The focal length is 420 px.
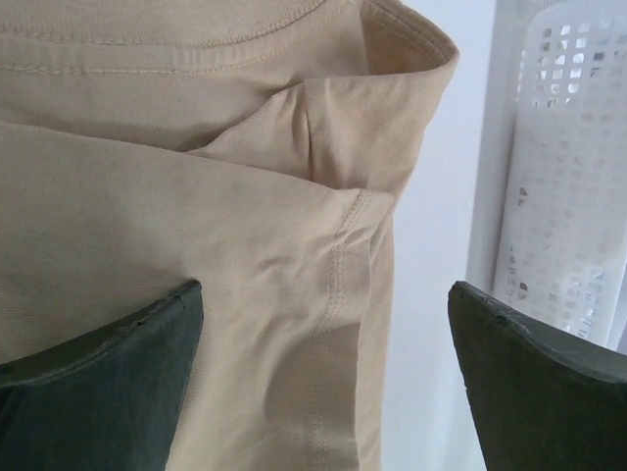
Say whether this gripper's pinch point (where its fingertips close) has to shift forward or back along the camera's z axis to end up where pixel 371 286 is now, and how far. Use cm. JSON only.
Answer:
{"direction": "forward", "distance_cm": 6.0}

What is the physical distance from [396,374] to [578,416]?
0.230 m

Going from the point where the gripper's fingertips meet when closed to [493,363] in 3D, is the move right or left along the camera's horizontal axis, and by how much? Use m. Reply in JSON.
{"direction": "right", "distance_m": 0.042}

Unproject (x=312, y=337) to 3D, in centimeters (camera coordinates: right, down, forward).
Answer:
(0.0, 4.4, 18.5)

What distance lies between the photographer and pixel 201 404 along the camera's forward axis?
15.5cm

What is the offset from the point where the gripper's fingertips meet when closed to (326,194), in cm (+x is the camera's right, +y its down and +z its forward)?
(0.2, -3.5, 1.7)

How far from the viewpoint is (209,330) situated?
0.497 ft

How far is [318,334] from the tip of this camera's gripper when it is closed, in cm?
4.4

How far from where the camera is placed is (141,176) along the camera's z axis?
12.3cm

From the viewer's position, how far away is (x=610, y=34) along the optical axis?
0.287m

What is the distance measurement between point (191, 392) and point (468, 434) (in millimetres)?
405

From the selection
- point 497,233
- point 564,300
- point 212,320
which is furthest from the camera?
point 497,233

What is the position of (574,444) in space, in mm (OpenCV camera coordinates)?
(45, 36, 71)

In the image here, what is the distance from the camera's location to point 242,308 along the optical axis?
15.9 centimetres

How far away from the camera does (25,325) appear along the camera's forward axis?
114 mm

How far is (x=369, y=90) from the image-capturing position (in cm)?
16.3

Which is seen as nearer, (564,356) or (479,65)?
(564,356)

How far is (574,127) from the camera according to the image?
31.4cm

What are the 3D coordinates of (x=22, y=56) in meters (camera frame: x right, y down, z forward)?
(-0.071, -0.043, 0.104)

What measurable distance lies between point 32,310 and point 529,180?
35.8cm

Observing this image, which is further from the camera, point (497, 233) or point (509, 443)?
point (497, 233)

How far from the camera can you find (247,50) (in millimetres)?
142

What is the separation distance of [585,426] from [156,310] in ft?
0.324

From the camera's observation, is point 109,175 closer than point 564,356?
No

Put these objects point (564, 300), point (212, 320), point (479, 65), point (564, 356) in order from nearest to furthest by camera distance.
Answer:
point (564, 356), point (212, 320), point (479, 65), point (564, 300)

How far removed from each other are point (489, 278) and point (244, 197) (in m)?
0.315

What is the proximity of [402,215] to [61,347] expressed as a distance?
19.4 cm
